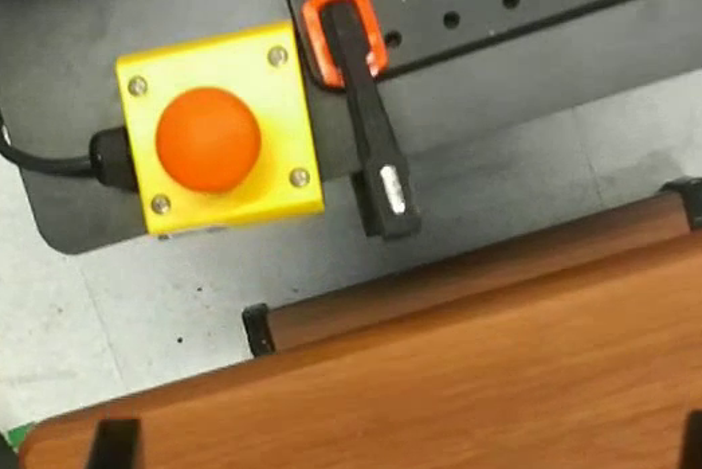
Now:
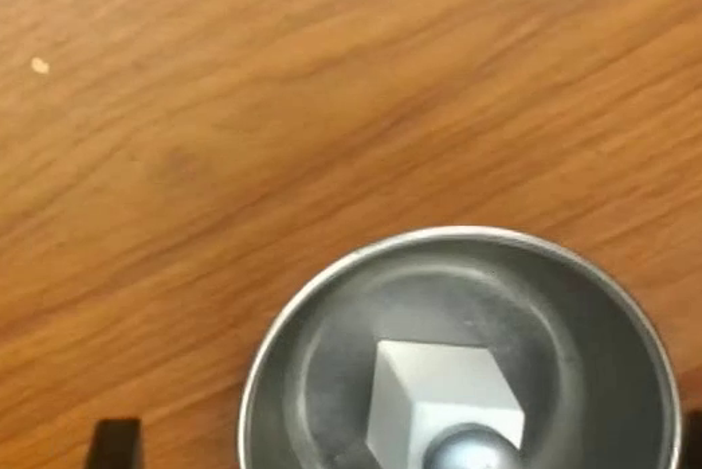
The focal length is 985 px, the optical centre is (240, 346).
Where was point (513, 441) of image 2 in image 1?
out of view
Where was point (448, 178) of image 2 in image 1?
out of view
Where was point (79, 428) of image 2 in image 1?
out of view
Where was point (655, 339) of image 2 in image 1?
out of view
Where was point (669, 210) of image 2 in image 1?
out of view
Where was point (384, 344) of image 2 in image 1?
out of view
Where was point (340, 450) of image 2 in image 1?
out of view
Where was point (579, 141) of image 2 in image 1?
out of view
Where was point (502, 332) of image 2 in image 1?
out of view
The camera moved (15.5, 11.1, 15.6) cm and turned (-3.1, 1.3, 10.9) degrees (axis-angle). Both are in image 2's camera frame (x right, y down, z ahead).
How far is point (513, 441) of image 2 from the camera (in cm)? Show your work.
Match in image 1: out of view, so can't triangulate
Estimated depth ≈ 30.0 cm
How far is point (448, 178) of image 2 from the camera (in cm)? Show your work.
Match in image 1: out of view, so can't triangulate
Estimated depth ≈ 30.5 cm
